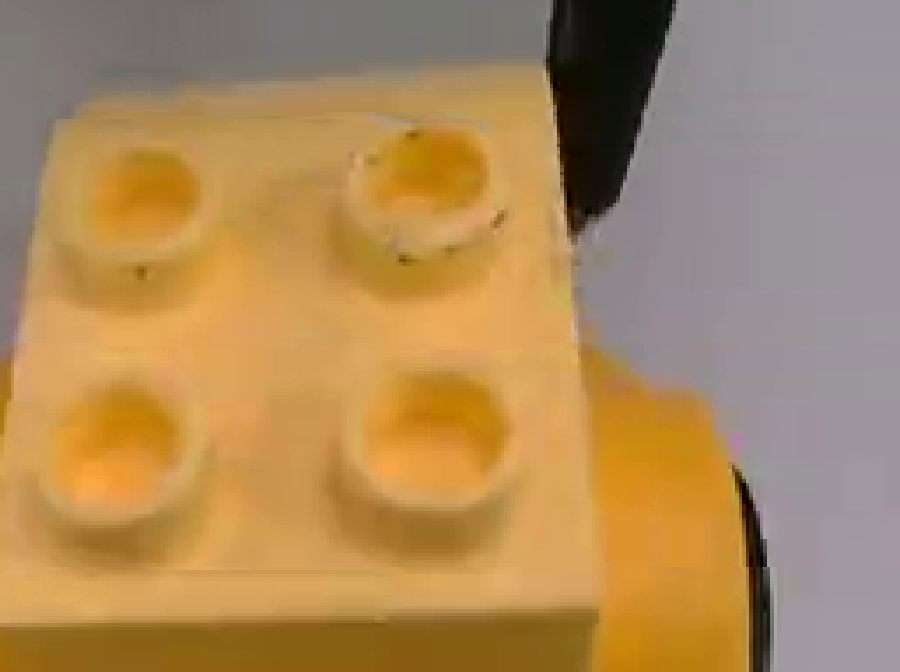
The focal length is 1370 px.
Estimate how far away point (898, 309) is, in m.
0.141
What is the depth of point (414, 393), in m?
0.074
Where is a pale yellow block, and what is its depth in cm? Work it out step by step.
Location: (288, 505)
Edge pixels: (7, 411), (581, 397)
Apparent span = √((581 - 7)² + (411 - 397)²) = 574 px
Physical span ≈ 3.2 cm
Depth = focal length × physical span / apparent span = 1370 × 3.2 / 574 = 7.6 cm
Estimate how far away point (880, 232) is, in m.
0.147
